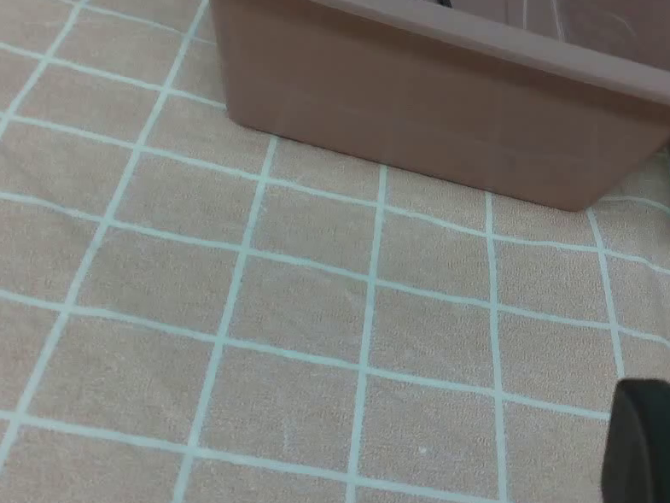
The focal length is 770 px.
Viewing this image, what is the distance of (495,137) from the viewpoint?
1.001 ft

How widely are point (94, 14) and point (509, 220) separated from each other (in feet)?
0.685

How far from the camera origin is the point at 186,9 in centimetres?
38.0

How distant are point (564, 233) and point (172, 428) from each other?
0.192 metres

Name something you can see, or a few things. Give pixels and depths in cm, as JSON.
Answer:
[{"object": "box", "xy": [431, 107], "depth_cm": 29.7}]

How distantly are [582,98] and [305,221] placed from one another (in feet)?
0.374

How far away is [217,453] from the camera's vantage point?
0.230m

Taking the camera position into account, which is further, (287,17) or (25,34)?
(25,34)

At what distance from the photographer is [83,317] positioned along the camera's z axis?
9.81 inches

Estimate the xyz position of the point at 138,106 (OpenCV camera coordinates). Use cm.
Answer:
(-8.1, -6.0, 32.4)

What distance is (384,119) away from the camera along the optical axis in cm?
30.8

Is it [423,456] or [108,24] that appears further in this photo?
[108,24]

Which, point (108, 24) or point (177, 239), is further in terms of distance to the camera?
point (108, 24)

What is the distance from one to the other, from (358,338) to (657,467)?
0.182 m

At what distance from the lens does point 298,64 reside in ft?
0.951

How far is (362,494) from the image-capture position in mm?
233

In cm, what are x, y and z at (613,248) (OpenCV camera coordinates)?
(12.4, -0.1, 33.6)

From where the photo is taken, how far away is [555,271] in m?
0.319
